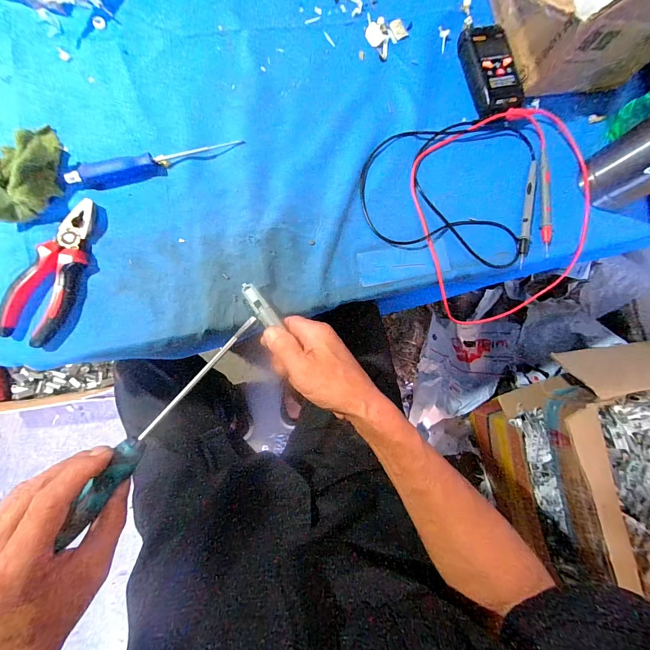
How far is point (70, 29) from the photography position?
0.372 m

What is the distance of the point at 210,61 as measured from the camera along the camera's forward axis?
1.265 feet

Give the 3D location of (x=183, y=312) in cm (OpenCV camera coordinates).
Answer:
(-15.9, -1.4, 35.2)

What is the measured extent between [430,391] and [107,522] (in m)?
0.806

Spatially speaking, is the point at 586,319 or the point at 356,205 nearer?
the point at 356,205

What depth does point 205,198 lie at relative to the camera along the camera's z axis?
14.42 inches

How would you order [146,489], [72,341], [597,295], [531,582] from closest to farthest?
[531,582], [72,341], [146,489], [597,295]

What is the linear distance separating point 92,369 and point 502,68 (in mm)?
1115

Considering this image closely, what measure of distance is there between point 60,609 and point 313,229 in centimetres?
38.5

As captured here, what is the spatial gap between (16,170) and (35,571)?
0.350 meters

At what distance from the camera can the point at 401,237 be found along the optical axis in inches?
15.15

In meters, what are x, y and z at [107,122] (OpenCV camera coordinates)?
(-0.253, -0.235, 0.366)

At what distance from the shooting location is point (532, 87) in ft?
1.330

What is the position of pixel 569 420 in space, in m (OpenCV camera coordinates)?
(0.436, 0.171, 0.561)

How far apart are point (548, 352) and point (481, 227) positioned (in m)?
0.717

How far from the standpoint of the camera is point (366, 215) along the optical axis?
38.4 centimetres

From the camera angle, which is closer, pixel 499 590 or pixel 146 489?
pixel 499 590

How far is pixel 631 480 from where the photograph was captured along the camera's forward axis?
68.9 cm

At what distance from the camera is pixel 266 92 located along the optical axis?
1.270 feet

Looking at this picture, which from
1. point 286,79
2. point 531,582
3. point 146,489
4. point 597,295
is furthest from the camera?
point 597,295

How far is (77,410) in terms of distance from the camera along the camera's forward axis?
904 millimetres

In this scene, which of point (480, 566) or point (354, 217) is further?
point (354, 217)

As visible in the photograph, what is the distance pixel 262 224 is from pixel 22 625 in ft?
1.201
